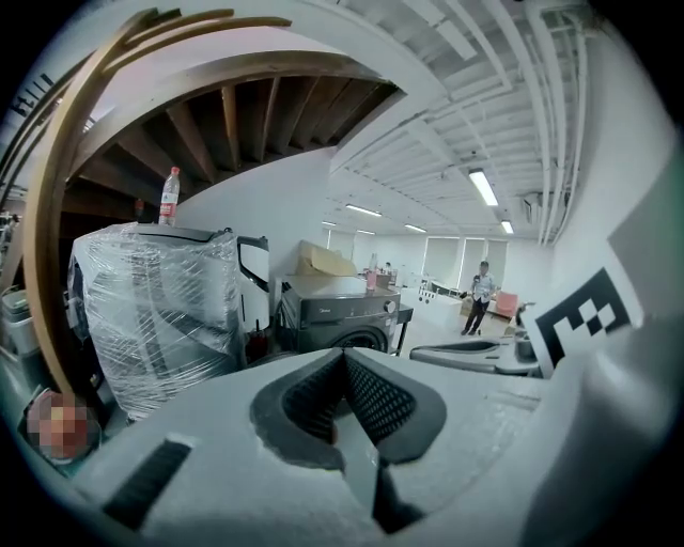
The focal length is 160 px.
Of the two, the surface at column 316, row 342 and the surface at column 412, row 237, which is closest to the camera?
The surface at column 316, row 342
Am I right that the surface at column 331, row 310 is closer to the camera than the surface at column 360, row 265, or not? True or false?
True
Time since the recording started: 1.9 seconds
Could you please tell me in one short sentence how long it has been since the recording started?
It has been 1.9 seconds since the recording started.
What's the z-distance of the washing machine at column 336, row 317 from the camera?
~2.3 ft
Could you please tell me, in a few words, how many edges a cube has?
It has twelve edges.
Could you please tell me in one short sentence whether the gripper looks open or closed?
The gripper's fingers look partly open, meeting at the far end with a gap nearer the camera.
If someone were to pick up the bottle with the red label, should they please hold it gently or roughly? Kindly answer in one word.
Gently
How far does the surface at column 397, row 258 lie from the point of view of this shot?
~19.6 ft
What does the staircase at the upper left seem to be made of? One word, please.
Wood
